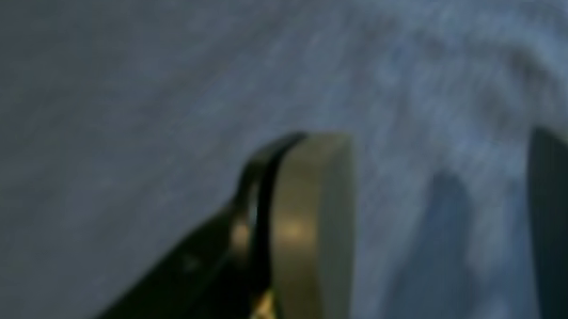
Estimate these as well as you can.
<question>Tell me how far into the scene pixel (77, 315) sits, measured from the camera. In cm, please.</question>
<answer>25.8 cm</answer>
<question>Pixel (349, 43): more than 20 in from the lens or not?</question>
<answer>No</answer>
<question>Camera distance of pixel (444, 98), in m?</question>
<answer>0.253 m</answer>
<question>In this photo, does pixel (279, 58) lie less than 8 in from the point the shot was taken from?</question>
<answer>No</answer>
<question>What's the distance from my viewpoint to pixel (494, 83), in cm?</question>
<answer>25.0 cm</answer>
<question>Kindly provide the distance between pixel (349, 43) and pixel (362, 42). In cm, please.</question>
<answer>0.6 cm</answer>
